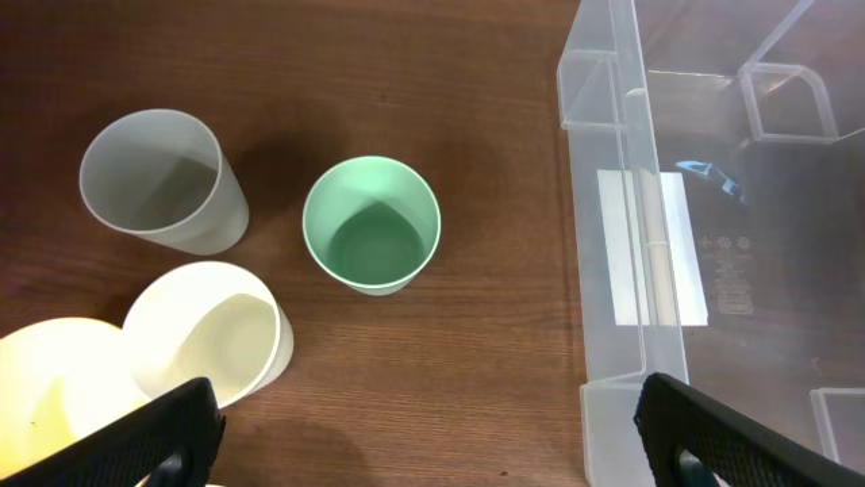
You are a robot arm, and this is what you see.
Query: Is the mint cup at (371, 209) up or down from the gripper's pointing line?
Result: down
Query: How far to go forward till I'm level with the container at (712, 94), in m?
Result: 0.337 m
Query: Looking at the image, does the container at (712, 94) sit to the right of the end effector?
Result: yes
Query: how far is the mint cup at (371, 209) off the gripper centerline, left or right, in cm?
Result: 4.4 cm left
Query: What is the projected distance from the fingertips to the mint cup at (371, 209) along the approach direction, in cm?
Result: 22.2 cm
